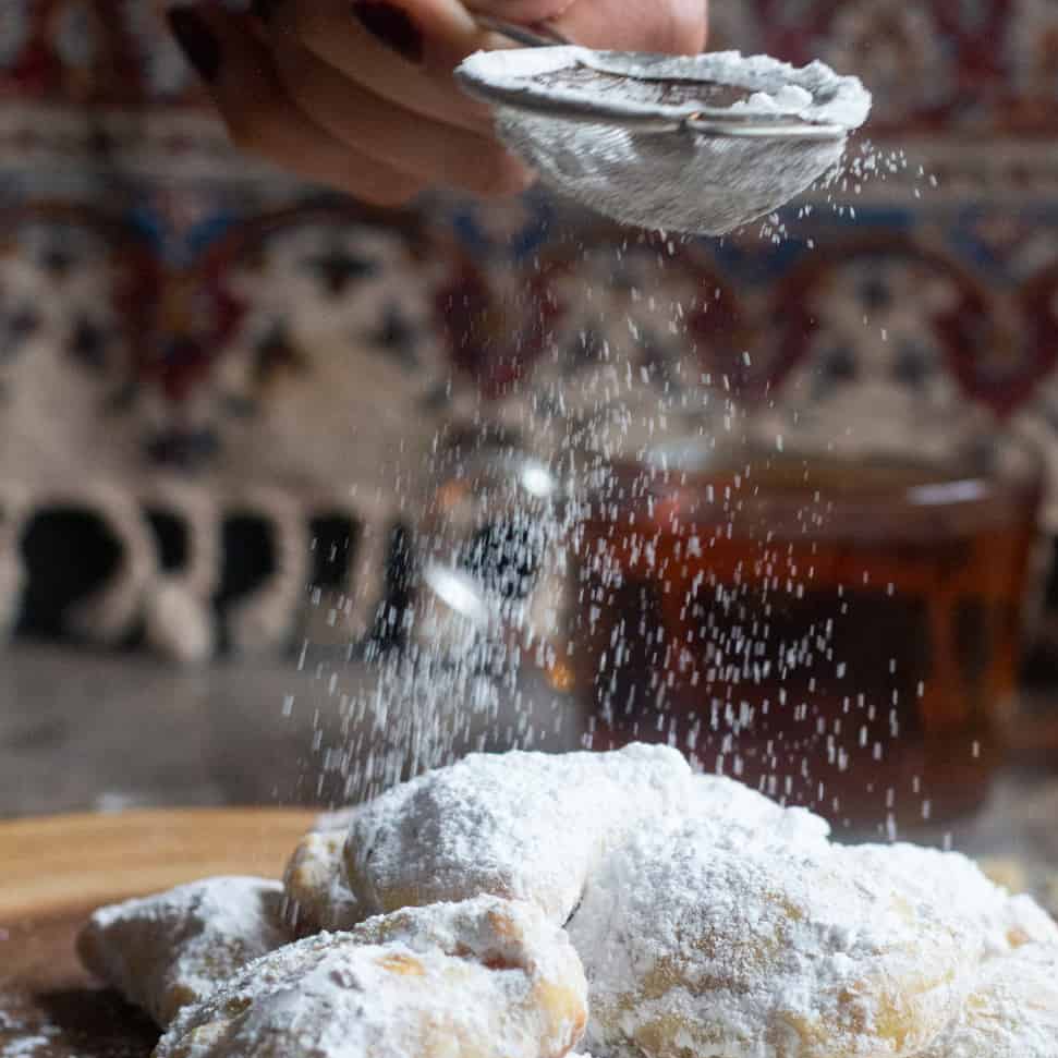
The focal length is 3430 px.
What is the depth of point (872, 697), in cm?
63.8
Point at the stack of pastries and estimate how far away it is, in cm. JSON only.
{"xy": [637, 1048], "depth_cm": 47.8}
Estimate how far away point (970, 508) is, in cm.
66.0
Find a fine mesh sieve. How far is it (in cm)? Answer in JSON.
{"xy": [667, 126], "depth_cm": 49.3}
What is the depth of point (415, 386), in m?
0.845
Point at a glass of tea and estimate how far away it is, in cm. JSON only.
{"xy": [812, 619], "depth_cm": 62.8}
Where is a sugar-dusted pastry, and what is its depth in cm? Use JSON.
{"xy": [777, 945], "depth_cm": 46.9}
